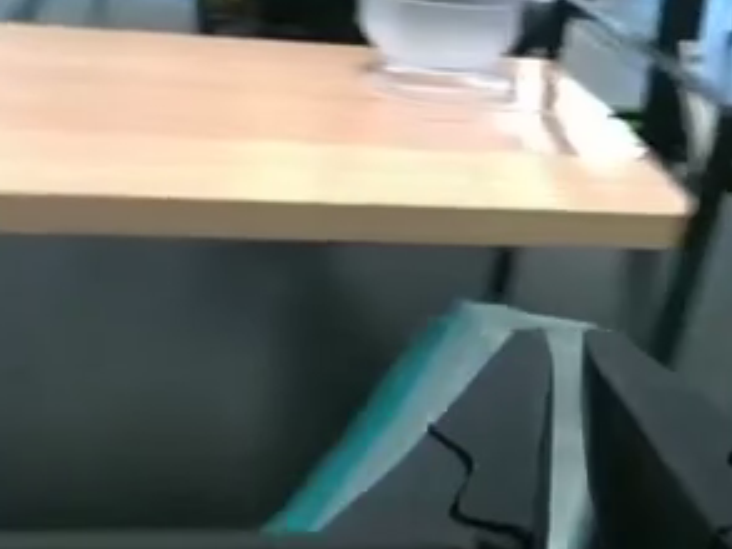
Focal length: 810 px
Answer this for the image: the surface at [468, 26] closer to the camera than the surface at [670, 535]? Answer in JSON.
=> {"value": false}
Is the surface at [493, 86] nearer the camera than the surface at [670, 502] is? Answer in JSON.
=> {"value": false}
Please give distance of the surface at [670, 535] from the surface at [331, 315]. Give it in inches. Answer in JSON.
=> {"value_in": 15.1}
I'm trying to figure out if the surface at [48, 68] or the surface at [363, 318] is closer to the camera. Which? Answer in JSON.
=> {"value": "surface at [48, 68]"}
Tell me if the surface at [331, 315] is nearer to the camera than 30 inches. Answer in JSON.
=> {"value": true}
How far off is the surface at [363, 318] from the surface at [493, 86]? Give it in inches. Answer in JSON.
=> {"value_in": 6.3}
